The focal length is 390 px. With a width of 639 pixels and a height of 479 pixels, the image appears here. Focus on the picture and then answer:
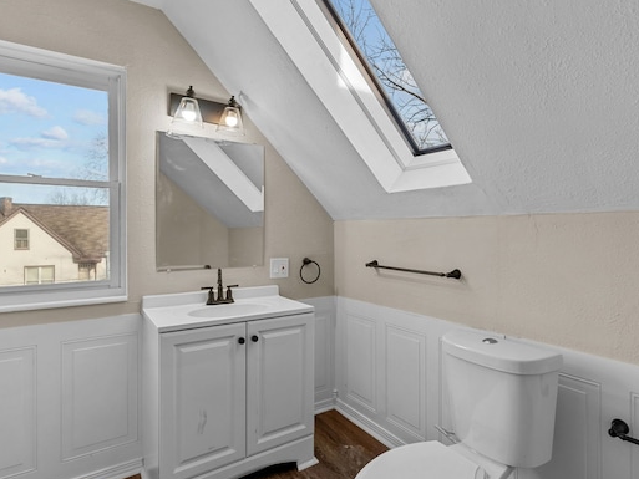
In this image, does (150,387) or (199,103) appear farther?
(199,103)

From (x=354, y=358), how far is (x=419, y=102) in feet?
5.17

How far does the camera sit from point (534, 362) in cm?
127

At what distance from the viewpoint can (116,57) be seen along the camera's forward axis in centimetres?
202

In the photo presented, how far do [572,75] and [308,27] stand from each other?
44.8 inches

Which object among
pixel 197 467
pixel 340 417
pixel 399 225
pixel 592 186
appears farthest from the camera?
pixel 340 417

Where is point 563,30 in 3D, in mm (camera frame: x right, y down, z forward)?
(632, -540, 981)

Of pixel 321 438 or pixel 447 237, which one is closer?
pixel 447 237

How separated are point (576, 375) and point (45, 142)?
2.48 meters

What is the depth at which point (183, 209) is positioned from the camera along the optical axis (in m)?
2.21

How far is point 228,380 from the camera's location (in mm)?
1835

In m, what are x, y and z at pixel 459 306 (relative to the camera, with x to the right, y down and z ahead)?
(0.65, 0.31, 1.80)

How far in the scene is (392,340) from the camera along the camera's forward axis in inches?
86.1

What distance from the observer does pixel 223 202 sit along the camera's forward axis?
7.70 feet

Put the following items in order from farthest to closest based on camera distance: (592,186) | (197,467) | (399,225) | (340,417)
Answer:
(340,417), (399,225), (197,467), (592,186)

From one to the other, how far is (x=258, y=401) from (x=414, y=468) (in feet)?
2.84

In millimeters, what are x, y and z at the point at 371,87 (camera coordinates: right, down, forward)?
(258, -736, 1905)

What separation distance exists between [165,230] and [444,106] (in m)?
1.54

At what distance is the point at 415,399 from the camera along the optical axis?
6.69 feet

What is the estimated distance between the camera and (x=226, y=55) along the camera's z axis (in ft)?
6.92

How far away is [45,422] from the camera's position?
1889 mm

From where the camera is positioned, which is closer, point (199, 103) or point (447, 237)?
point (447, 237)

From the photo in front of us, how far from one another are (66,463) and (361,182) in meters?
1.98
